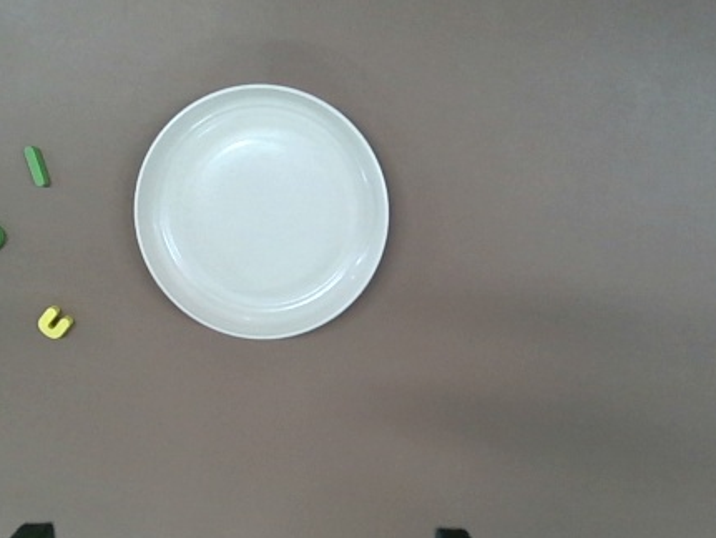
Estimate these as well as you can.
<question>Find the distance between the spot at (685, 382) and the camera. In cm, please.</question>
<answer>Depth: 57.2 centimetres.</answer>
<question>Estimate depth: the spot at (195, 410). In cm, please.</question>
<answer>Roughly 55.7 centimetres.</answer>
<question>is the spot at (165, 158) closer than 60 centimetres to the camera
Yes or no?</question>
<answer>Yes</answer>
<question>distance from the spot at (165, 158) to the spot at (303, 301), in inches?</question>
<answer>~6.2 inches</answer>
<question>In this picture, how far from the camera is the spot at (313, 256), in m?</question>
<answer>Somewhere near 0.528 metres.</answer>
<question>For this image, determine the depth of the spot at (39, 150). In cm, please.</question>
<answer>The spot at (39, 150) sits about 50.2 centimetres away.</answer>
